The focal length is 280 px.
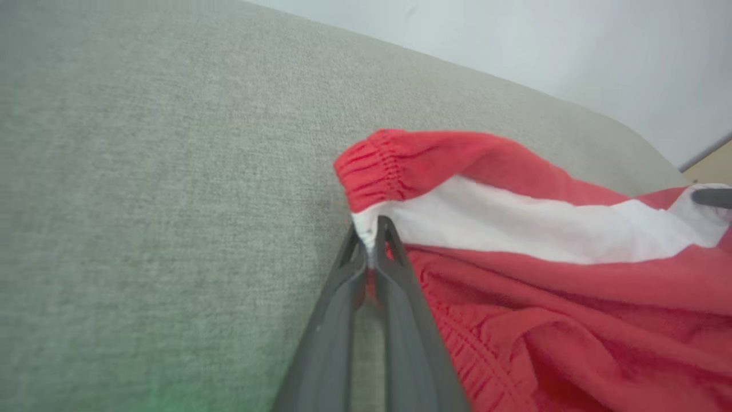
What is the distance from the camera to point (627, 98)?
637 mm

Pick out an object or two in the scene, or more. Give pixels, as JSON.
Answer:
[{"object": "gathered elastic band", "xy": [372, 172]}]

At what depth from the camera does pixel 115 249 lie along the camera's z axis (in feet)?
0.280

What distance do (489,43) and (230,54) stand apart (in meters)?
0.491

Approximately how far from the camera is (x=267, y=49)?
18.2 cm

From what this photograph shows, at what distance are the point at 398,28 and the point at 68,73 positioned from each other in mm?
449

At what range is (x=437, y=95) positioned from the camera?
234 millimetres

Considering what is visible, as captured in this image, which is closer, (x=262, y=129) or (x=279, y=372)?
(x=279, y=372)

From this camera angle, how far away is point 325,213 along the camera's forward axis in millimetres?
120

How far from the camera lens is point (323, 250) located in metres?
0.111

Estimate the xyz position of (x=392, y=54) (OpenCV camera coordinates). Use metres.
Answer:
(0.024, -0.157, 0.263)

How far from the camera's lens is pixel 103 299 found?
0.078m

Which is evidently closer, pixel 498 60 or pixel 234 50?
pixel 234 50

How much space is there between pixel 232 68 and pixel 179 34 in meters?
0.044

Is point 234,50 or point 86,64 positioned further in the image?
point 234,50

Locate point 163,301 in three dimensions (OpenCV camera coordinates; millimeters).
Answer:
(-62, 25, 83)

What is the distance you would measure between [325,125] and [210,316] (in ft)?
0.356

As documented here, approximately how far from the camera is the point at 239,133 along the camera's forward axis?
128 millimetres
